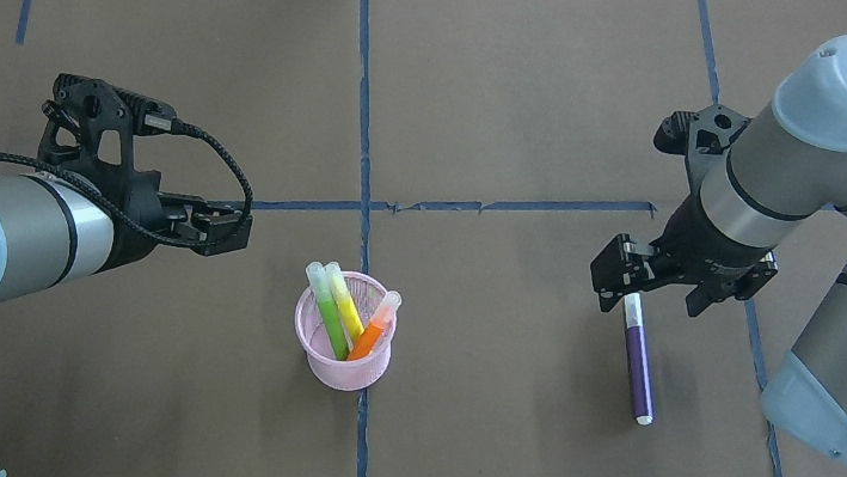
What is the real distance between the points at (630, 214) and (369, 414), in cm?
35.3
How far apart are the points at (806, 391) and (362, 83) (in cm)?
59.1
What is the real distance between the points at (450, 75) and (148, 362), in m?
0.464
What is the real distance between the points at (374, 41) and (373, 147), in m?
0.143
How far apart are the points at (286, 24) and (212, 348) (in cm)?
40.1
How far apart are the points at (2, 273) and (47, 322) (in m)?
0.393
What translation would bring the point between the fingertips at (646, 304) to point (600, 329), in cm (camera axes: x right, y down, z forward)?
-2.8, 2.6, 6.2
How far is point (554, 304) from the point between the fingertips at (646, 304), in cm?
9.9
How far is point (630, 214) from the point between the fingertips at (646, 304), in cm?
14.3
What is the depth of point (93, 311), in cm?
85.6
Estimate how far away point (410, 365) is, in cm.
83.2
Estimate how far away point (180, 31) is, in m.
0.976
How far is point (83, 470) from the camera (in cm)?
79.4
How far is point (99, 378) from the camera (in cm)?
82.5
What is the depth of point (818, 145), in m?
0.519
